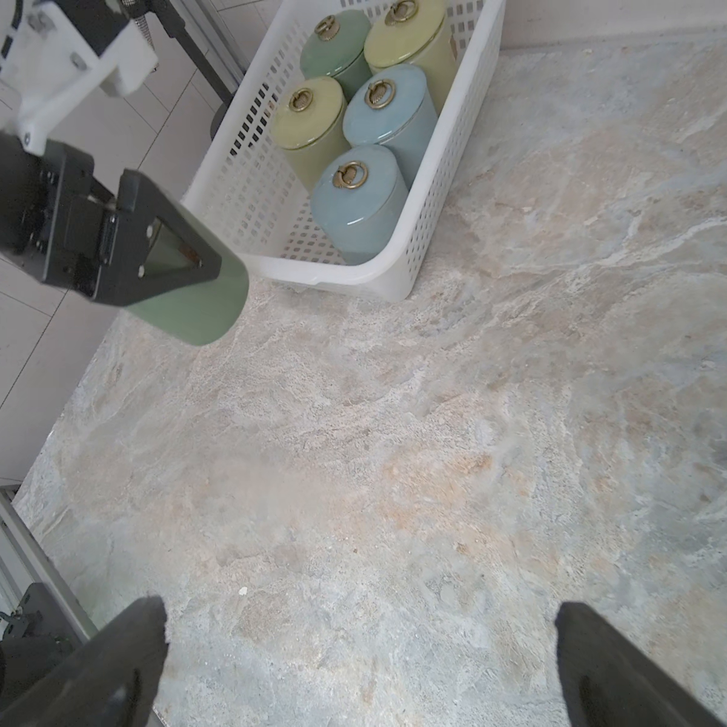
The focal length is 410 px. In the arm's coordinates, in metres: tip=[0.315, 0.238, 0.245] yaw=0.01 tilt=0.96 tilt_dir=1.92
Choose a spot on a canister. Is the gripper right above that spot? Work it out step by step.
Canister: at (197, 303)
Spot straight below the gripper: (503, 591)
Offset right in the image ≈ -0.170 m
Offset up in the image ≈ 0.178 m
Image right, in the arm's axes = (cos(yaw), sin(yaw)) = (cos(0.01), sin(0.01)) = (1.000, 0.010)
Image up, in the arm's axes = (-sin(yaw), cos(yaw)) = (-0.010, 1.000)
Move = offset right * image right + offset up * image up = -0.170 * (1.000, 0.010) + 0.178 * (-0.010, 1.000) = (-0.172, 0.176) m
Target = tip + move = (0.315, 0.238) + (-0.172, 0.176) = (0.143, 0.414) m
Length of the move = sqrt((-0.172)^2 + 0.176^2) = 0.246 m
Lined up (within 0.02 m)? 0.246 >= 0.02, so no
